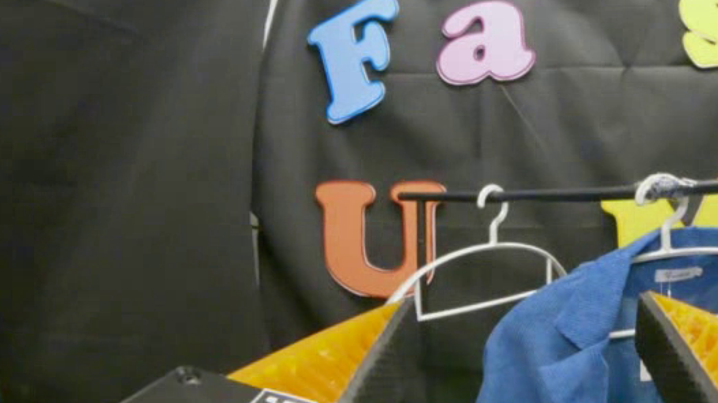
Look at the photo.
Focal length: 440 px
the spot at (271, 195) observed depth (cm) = 106.8
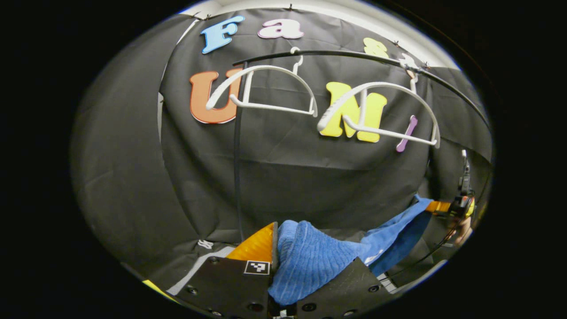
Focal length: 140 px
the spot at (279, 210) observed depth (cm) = 75.9
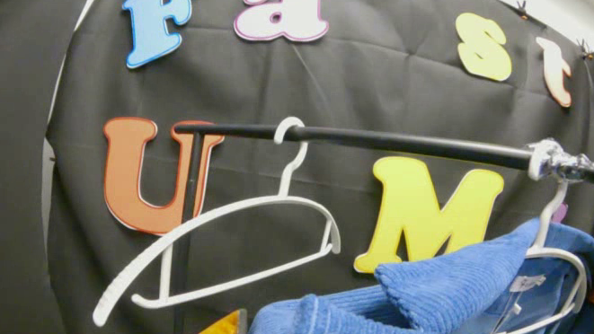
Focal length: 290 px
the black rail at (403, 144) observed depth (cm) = 21.9
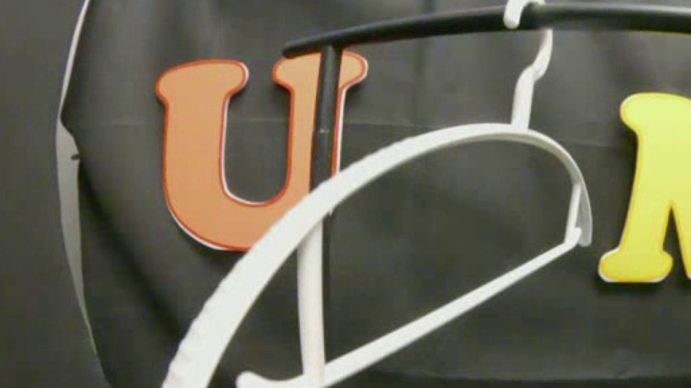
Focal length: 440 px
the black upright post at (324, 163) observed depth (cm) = 32.6
